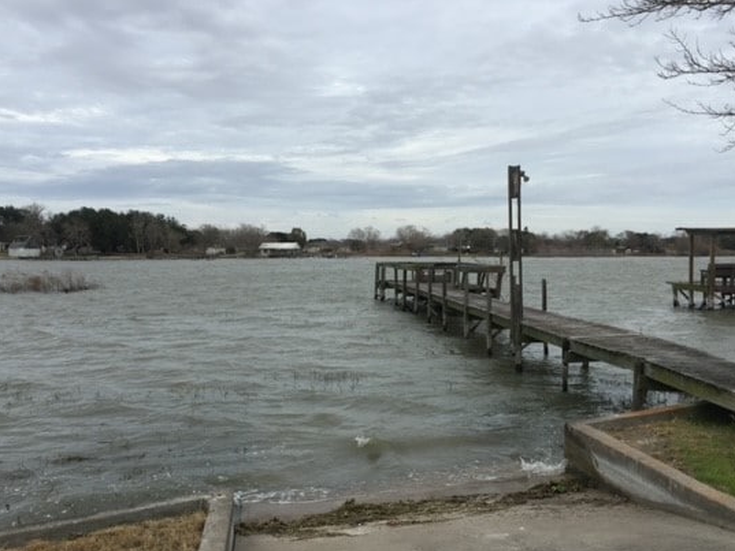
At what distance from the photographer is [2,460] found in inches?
397

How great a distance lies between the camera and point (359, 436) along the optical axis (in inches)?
432

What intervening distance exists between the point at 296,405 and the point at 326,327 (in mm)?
13959

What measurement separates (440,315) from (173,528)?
23.9 m

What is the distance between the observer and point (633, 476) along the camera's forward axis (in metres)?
6.50

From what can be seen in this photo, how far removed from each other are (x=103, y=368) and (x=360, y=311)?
690 inches

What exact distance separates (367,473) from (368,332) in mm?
16041

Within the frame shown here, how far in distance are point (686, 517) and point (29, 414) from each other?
11.1 meters

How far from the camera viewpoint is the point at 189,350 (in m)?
21.1

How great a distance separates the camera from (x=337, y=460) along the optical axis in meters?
9.87

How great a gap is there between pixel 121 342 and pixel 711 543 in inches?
823

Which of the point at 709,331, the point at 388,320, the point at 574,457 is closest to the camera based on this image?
the point at 574,457

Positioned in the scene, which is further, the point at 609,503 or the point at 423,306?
the point at 423,306

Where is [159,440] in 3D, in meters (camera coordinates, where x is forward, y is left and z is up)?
(10.92, 3.06, -2.44)

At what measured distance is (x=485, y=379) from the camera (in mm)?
15808

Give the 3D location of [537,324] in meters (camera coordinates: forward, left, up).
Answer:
(16.46, -3.81, -1.11)

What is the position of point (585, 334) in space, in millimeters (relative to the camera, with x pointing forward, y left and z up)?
(14606, -4345, -1176)

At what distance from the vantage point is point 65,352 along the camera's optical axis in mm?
21210

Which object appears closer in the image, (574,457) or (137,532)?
(137,532)

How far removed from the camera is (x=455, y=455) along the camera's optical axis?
991 cm

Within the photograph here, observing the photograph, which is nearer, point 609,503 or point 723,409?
point 609,503

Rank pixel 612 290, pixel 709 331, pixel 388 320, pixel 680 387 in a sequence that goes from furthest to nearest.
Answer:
1. pixel 612 290
2. pixel 388 320
3. pixel 709 331
4. pixel 680 387

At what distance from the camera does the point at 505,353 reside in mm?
19615
